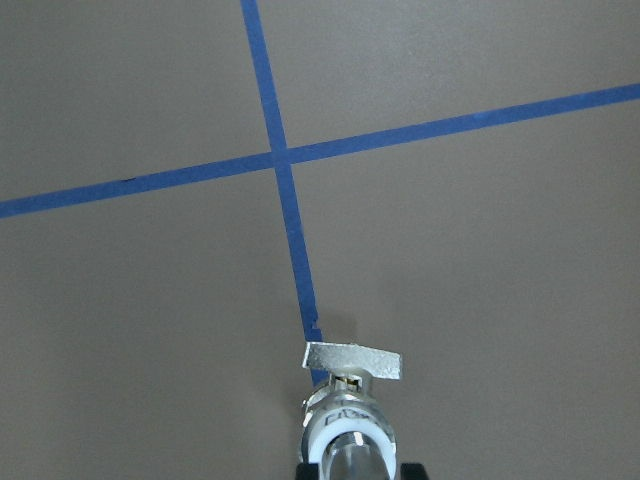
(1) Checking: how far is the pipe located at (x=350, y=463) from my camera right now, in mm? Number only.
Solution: 158
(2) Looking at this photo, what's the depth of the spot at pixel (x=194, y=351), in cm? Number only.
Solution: 26.9
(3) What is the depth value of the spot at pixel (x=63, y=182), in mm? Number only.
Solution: 280
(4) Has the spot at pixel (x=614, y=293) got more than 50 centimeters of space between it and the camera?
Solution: no
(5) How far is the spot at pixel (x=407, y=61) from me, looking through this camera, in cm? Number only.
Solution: 28.9
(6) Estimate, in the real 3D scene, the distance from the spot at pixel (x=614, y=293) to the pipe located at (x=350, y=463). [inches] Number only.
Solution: 8.1
